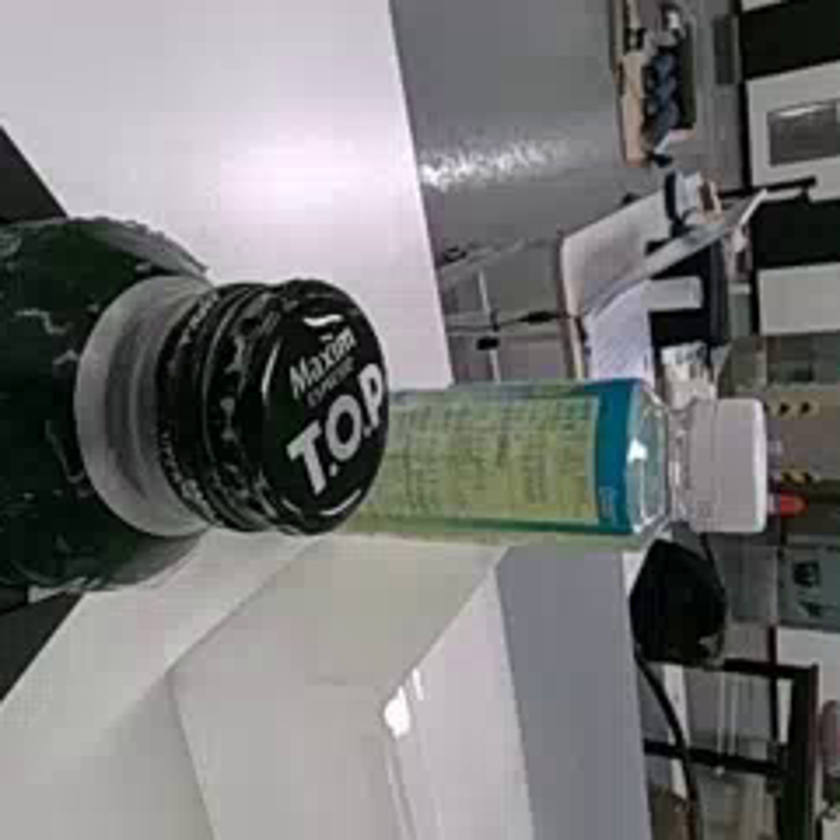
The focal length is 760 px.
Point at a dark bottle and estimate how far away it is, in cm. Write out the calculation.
Pixel: (85, 348)
Edges: (78, 222), (78, 586)
Size in the image = 586 − 222 = 364 px
True size ≈ 5.9 cm
Distance = focal length × true size / size in the image = 760 × 5.9 / 364 = 12.3 cm
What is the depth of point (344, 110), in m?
0.361
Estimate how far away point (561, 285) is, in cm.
100.4
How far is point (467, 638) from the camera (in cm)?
45.7
